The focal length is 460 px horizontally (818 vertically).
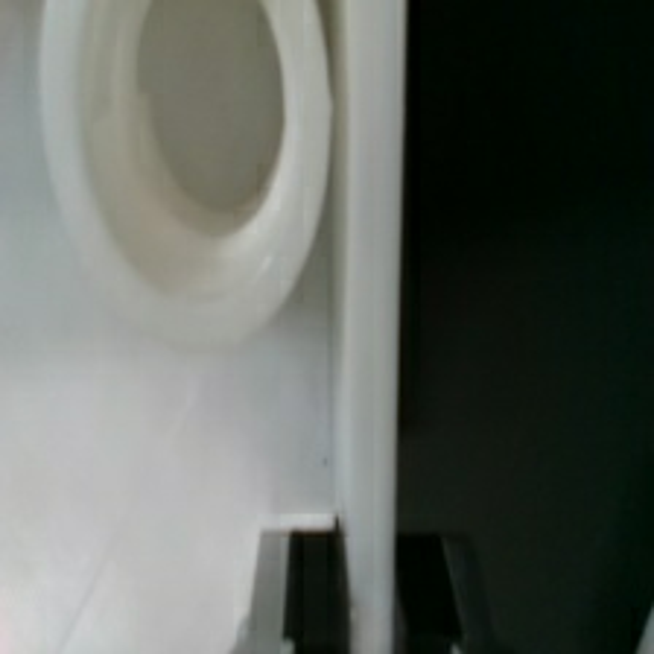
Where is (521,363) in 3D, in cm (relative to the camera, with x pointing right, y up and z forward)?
(4.0, -0.5, 9.8)

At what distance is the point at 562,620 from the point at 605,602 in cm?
1.1

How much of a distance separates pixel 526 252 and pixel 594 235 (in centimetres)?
1.4

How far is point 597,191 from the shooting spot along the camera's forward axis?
9.3 cm

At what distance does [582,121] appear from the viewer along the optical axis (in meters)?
0.090

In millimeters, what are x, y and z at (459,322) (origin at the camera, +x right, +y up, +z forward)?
(26, 0, 95)

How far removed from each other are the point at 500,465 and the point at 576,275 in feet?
0.090

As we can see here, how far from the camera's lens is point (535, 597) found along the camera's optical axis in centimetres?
10.9

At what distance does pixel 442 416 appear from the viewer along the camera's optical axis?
3.86 inches

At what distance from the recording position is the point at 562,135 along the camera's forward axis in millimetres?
91

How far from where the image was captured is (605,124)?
0.298 ft

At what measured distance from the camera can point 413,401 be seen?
0.097 metres

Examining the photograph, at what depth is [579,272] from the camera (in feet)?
0.315

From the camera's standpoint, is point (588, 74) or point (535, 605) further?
point (535, 605)

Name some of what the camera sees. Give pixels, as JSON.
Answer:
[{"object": "round socket", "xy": [191, 147]}]
